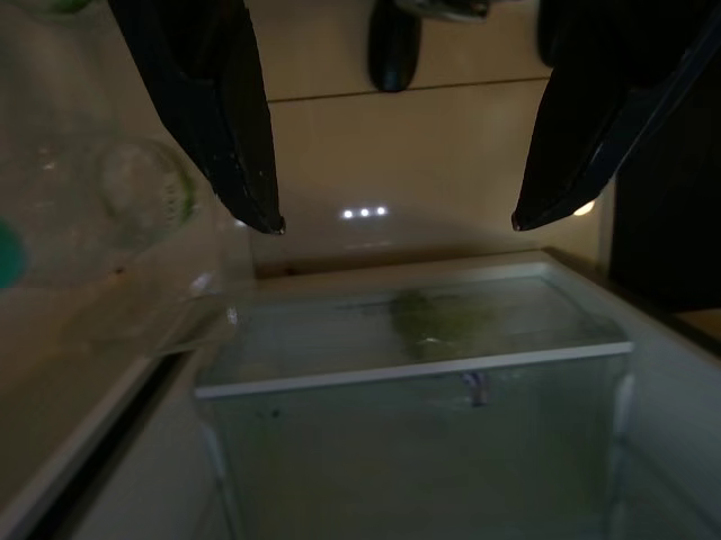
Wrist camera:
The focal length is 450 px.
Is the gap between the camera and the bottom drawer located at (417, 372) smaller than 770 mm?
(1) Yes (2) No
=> 1
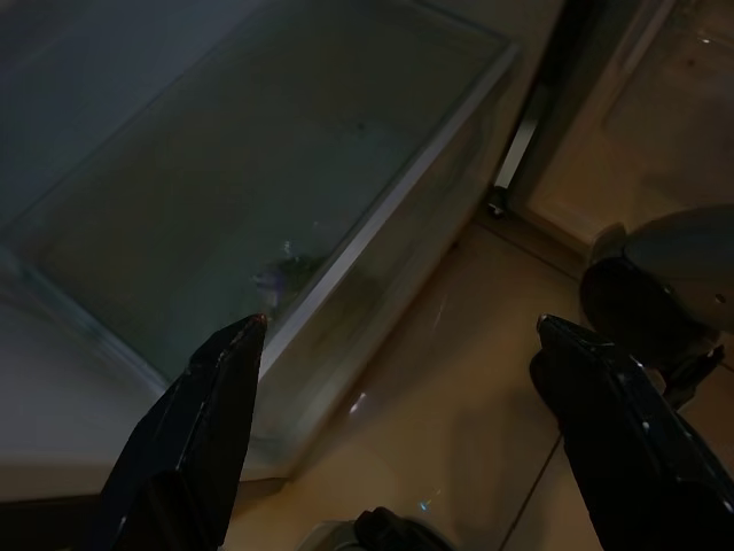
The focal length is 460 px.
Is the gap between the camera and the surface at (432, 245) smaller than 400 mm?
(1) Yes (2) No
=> 2
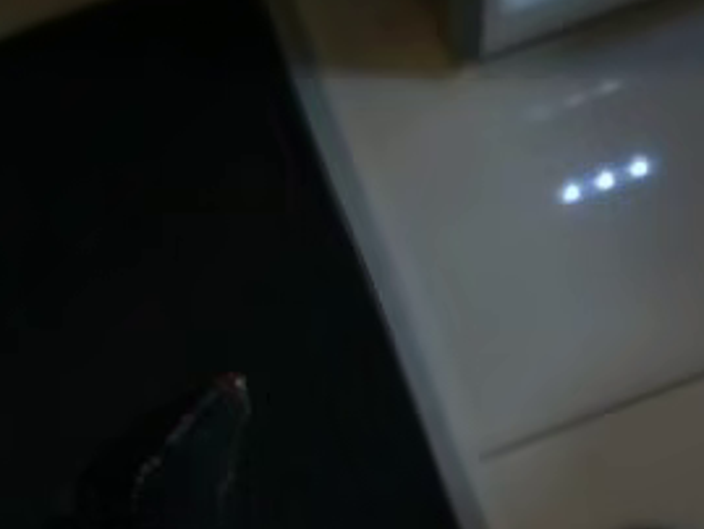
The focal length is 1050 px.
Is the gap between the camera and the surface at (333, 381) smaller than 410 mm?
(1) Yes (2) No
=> 2
